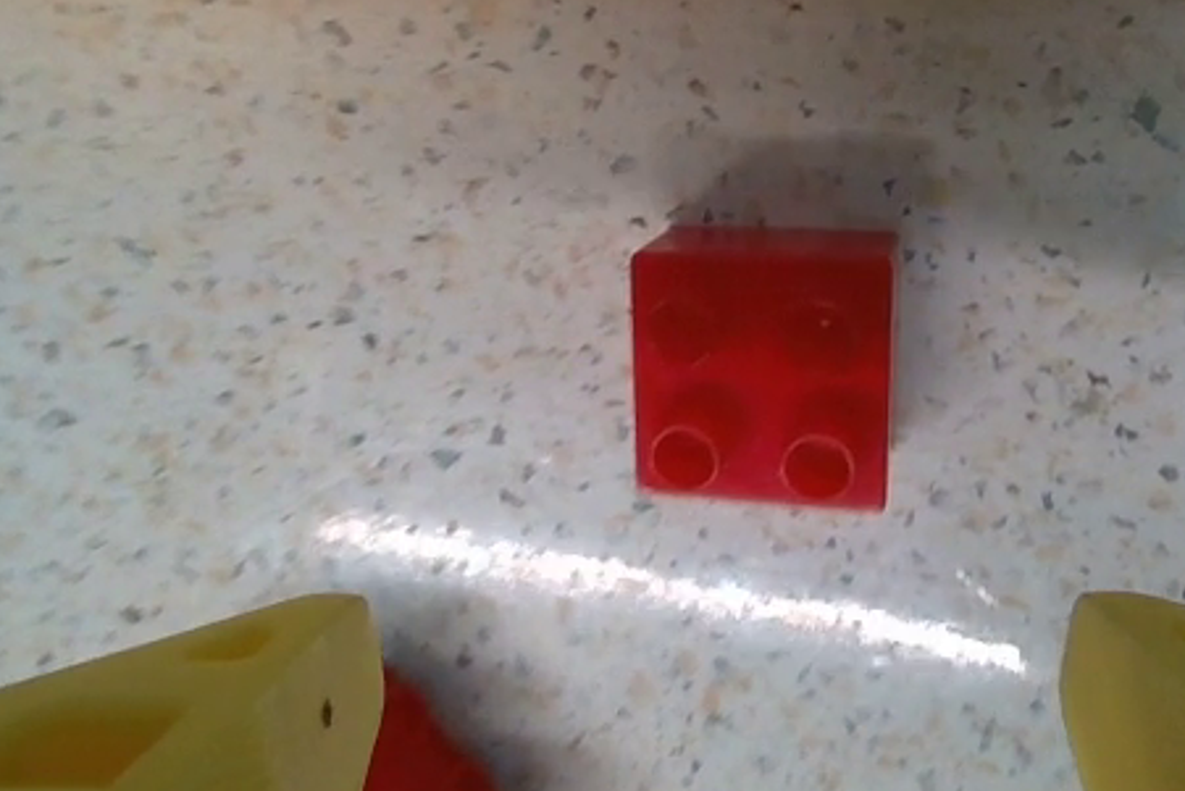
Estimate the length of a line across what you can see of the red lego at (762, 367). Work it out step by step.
Real size ≈ 3.1 cm
Edge pixels: (634, 363), (888, 371)
Size in the image = √((888 - 634)² + (371 - 363)²) = 254 px
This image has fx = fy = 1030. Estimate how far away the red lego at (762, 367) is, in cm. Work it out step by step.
Depth = focal length × real size / size in the image = 1030 × 3.1 / 254 = 12.6 cm
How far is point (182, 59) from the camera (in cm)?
15.4
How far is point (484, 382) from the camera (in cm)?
15.4
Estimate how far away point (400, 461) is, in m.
0.16
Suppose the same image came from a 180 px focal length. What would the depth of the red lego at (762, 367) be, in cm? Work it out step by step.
Depth = focal length × real size / size in the image = 180 × 3.1 / 254 = 2.2 cm
